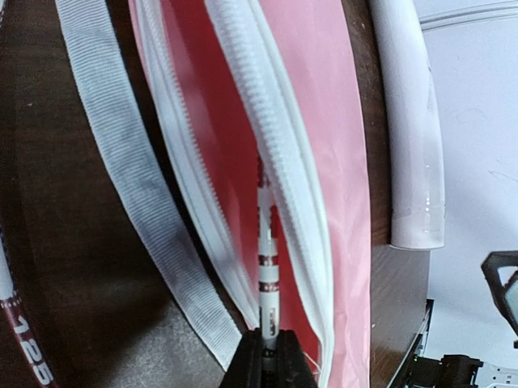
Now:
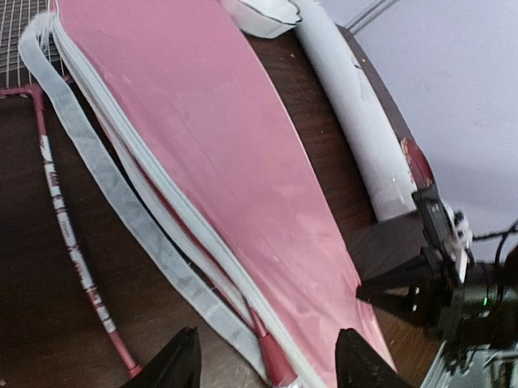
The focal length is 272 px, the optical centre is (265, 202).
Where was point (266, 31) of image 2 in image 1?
out of view
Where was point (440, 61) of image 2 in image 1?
[482, 99]
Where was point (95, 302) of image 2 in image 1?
[16, 328]
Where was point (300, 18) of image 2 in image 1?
out of view
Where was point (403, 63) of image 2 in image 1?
[444, 84]
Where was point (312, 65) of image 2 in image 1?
[379, 45]
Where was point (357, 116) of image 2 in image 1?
[415, 123]
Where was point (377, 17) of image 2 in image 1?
[437, 29]
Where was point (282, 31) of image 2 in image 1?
out of view
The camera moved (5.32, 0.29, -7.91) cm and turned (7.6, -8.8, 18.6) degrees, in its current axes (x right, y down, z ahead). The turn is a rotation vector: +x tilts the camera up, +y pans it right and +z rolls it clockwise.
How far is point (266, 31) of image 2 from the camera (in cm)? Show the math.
Same point in image 1: out of view, so can't triangulate
Estimated depth ≈ 31.6 cm
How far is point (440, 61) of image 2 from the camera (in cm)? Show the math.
Same point in image 1: (482, 99)
Lens distortion: too large to triangulate
Estimated depth ≈ 50.4 cm
